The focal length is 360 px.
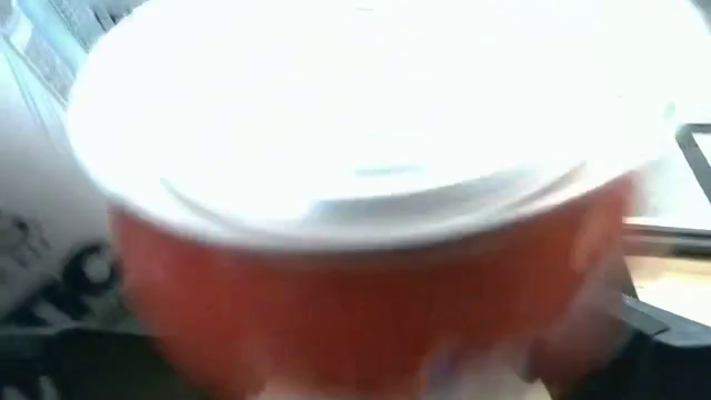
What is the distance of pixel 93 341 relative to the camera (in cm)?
4.0

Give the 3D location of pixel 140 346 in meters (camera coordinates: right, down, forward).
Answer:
(-0.028, 0.019, 0.046)

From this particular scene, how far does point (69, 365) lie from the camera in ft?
0.120

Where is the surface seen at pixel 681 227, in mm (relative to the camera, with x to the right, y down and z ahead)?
(273, 22, 303)

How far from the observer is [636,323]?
63 millimetres

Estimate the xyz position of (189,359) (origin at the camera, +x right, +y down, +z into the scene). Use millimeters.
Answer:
(-28, 26, 59)

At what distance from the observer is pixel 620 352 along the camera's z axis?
6.4 centimetres

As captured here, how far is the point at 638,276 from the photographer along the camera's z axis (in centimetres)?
29.6

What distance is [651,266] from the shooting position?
0.986 ft

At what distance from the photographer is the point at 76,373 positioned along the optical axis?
37mm

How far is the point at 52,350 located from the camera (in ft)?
0.119

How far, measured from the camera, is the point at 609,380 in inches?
2.61
